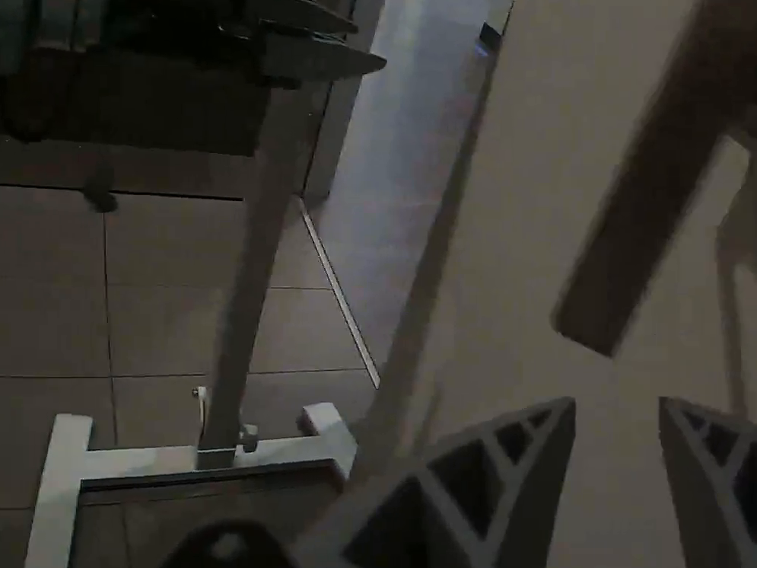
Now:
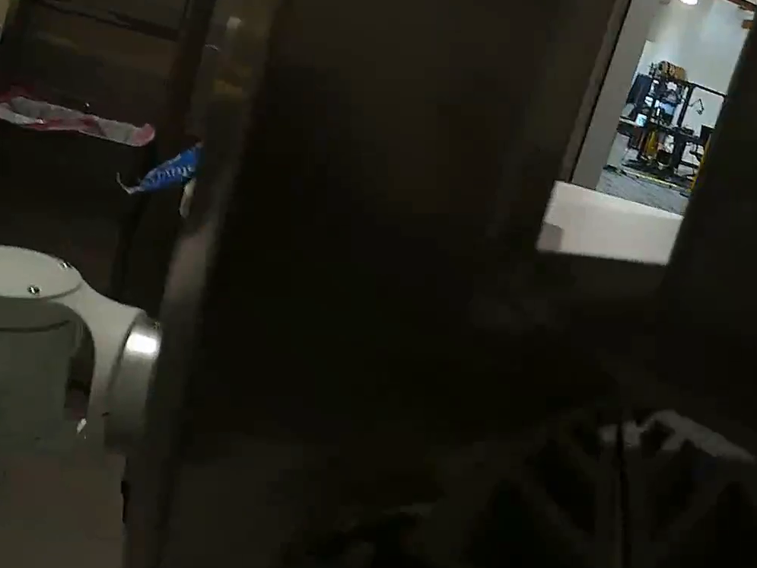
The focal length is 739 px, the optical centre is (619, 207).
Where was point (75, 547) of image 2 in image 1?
out of view
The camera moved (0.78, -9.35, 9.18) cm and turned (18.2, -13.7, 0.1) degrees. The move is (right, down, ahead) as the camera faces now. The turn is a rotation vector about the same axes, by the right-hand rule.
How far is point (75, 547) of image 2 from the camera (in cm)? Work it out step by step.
Same point in image 1: out of view, so can't triangulate
Depth by eye ≈ 127.8 cm
